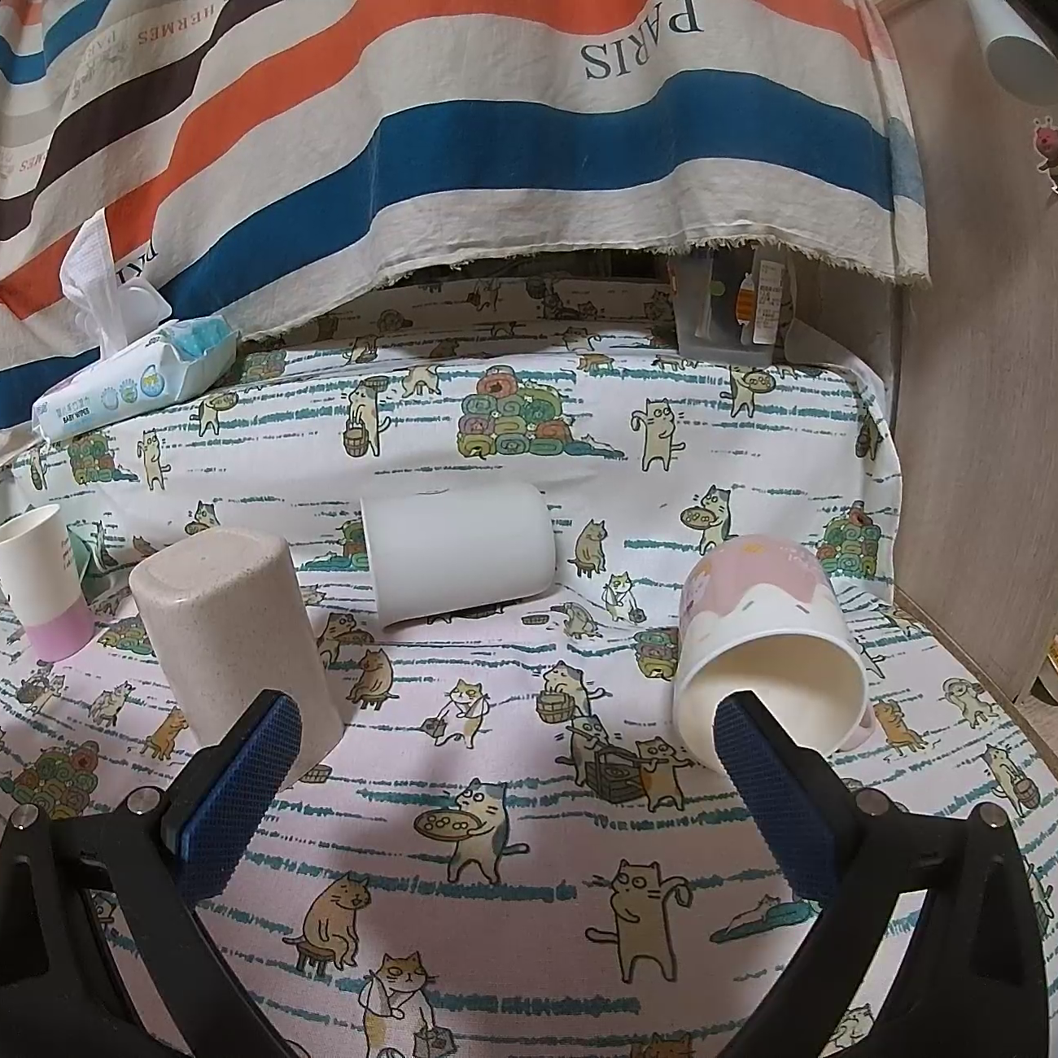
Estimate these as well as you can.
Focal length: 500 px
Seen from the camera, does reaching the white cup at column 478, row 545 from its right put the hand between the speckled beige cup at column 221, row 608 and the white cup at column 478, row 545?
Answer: no
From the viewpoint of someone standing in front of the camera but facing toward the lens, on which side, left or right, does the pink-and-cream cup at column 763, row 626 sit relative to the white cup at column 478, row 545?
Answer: left
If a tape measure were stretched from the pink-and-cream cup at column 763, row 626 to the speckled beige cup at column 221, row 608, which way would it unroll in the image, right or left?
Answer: left
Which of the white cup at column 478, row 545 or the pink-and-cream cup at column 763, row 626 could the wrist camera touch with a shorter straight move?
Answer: the pink-and-cream cup
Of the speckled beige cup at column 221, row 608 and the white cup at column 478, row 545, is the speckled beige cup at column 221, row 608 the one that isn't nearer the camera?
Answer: no
